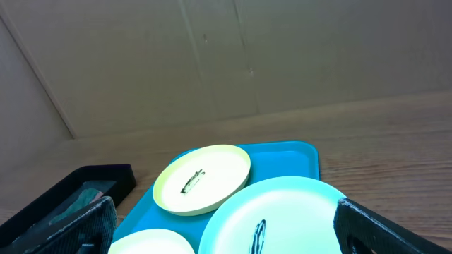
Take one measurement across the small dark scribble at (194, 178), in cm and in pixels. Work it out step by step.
Actual size ≈ 6.1 cm
Opposite edges: (182, 193), (202, 170)
Apparent size = √((202 - 182)² + (193 - 170)²) = 30 px
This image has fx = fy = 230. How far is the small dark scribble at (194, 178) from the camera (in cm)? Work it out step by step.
Depth = focal length · actual size / apparent size = 230 · 6.1 / 30 = 46.8 cm
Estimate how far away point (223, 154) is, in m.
0.472
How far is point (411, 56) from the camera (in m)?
0.468
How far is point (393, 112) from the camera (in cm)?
45.5
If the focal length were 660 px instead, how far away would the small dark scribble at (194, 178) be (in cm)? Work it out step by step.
Depth = focal length · actual size / apparent size = 660 · 6.1 / 30 = 134.2 cm
